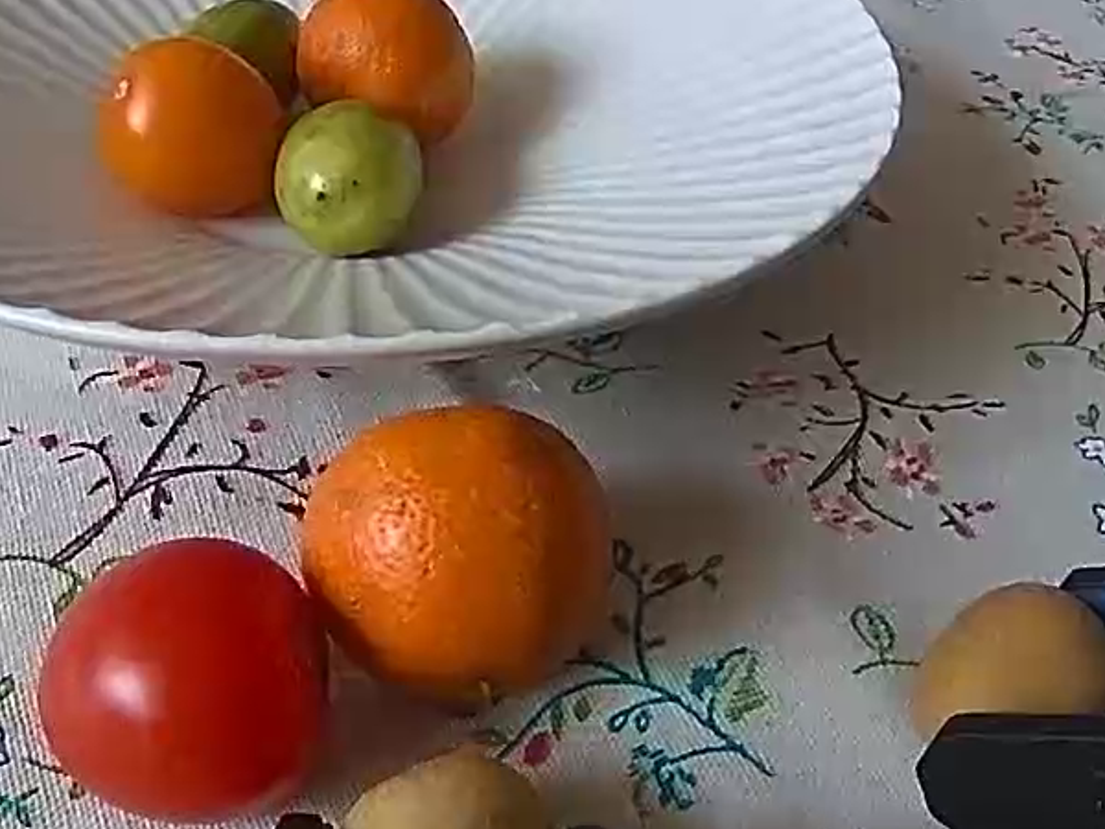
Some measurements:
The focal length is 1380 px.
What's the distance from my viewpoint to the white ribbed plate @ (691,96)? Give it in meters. 0.260 m
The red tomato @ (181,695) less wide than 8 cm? yep
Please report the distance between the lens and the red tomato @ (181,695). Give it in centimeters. 15.8 cm
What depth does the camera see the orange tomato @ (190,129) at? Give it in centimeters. 23.6 cm
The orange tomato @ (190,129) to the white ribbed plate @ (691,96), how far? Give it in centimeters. 9.9 cm
